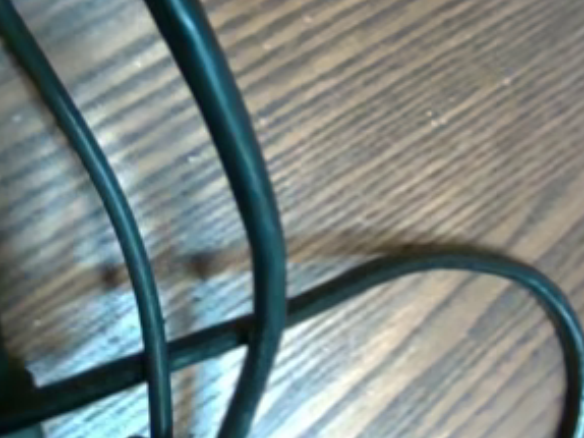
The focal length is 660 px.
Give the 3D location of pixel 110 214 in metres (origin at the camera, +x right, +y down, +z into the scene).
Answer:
(-0.028, -0.001, 0.101)

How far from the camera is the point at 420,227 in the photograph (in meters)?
0.14

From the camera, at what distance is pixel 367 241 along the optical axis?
5.37 inches

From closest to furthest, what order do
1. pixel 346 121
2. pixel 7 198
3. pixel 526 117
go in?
pixel 7 198 < pixel 346 121 < pixel 526 117

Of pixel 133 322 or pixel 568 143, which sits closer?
pixel 133 322

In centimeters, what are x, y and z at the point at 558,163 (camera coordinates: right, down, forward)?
(5.8, -1.2, 16.1)

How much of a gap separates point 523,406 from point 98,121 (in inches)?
5.32

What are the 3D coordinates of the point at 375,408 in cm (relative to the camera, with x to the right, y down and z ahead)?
(1.8, 4.2, 15.1)

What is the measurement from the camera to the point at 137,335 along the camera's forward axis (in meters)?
0.11

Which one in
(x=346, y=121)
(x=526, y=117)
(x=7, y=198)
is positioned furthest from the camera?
(x=526, y=117)

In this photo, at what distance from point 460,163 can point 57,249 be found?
0.09m

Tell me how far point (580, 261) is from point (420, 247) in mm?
54

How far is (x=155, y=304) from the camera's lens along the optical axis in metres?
0.10

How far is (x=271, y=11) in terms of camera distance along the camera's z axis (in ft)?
0.36

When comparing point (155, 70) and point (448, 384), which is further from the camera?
point (448, 384)

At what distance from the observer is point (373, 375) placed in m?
0.15

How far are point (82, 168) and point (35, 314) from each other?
0.03 metres

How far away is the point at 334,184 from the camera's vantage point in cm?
12.8

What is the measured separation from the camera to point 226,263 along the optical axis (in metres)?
0.12

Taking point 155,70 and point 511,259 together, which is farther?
point 511,259

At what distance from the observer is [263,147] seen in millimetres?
117

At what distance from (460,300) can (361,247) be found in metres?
0.03
